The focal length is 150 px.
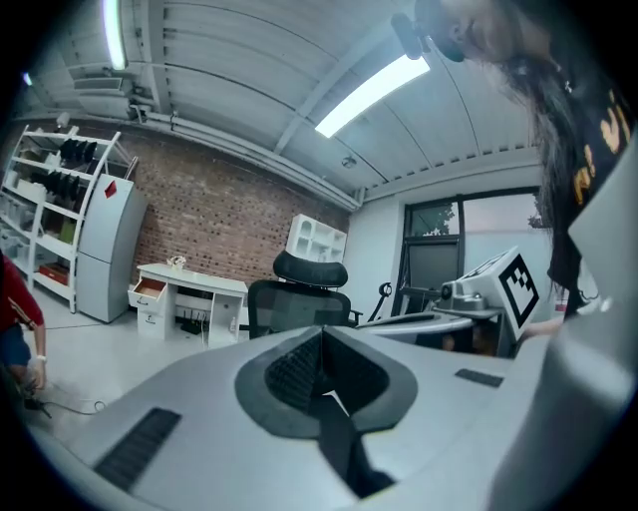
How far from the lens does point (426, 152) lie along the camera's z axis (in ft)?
4.945

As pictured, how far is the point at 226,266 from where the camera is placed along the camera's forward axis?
188.6 cm

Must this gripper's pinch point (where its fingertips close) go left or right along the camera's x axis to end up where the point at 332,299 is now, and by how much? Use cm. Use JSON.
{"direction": "right", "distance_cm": 6.2}

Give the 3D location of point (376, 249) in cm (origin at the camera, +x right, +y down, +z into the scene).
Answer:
(94.6, -7.7, 240.0)

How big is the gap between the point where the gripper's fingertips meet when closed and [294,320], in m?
0.649

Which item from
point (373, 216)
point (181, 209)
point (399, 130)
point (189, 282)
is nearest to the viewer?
point (189, 282)

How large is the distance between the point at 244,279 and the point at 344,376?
2247mm

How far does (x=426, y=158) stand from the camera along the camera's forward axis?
160.1 centimetres

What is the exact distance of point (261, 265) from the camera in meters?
2.160

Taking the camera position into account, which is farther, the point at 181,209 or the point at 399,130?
the point at 181,209

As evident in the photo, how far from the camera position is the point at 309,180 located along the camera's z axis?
2207 millimetres

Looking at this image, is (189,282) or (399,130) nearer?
(189,282)

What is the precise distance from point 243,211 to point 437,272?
3.008 meters

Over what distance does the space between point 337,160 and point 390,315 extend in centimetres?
259.3

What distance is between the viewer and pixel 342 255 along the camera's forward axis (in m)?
2.658

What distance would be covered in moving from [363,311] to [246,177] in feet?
9.095

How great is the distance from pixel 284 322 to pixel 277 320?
3.5cm

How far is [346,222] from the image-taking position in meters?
3.089

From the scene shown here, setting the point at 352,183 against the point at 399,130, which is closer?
the point at 399,130

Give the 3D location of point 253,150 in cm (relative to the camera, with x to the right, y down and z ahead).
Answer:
(-88.0, -138.9, 168.8)

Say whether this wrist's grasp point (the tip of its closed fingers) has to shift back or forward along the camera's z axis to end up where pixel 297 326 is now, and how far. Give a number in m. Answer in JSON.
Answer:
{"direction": "forward", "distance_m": 0.570}

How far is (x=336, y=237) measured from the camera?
2644 mm

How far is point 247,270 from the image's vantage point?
80.48 inches

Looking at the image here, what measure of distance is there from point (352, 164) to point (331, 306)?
5.518ft

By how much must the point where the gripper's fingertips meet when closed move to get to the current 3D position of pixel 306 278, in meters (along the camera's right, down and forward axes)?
(-0.068, 0.065, 0.581)

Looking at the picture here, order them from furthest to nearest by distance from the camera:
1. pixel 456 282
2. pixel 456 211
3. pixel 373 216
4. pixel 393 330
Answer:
pixel 373 216
pixel 456 211
pixel 456 282
pixel 393 330

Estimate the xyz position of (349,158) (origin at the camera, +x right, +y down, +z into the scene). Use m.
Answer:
(0.367, -1.166, 1.635)
